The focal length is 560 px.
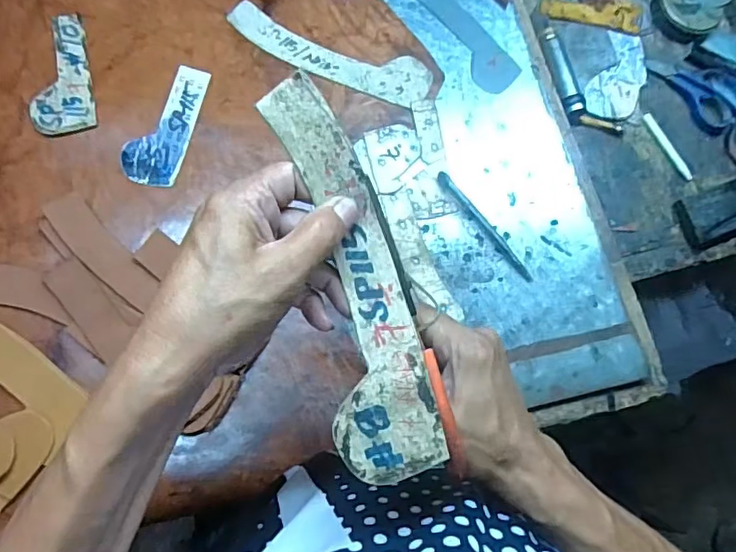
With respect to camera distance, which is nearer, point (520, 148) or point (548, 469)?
point (548, 469)

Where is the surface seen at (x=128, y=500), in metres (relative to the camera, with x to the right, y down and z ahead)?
(-0.112, 0.105, 0.260)

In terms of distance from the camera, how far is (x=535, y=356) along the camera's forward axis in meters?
0.51

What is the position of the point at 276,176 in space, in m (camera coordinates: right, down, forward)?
(-0.046, -0.050, 0.280)

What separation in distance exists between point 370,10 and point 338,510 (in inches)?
19.11

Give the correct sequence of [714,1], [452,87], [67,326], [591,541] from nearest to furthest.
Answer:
[591,541]
[67,326]
[452,87]
[714,1]

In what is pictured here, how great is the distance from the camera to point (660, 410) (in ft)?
4.79

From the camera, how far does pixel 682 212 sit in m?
0.60

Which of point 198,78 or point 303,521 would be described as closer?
point 303,521

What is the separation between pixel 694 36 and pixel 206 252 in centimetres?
66.7

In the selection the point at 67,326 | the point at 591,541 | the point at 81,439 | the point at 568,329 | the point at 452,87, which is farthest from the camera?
the point at 452,87

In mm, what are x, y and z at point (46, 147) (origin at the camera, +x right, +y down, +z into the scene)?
(-288, -115, 496)

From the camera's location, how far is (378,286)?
300 mm

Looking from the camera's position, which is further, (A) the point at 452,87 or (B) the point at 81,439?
(A) the point at 452,87

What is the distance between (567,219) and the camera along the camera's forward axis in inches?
21.70

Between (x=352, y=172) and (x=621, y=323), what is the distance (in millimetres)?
350

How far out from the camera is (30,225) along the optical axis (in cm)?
48.2

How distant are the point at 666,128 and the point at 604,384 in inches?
12.14

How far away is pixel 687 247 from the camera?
1.958 ft

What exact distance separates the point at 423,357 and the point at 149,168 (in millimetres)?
341

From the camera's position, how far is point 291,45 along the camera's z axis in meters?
0.56

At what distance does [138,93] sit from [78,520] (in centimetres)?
40.4

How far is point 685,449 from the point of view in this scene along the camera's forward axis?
1434 mm
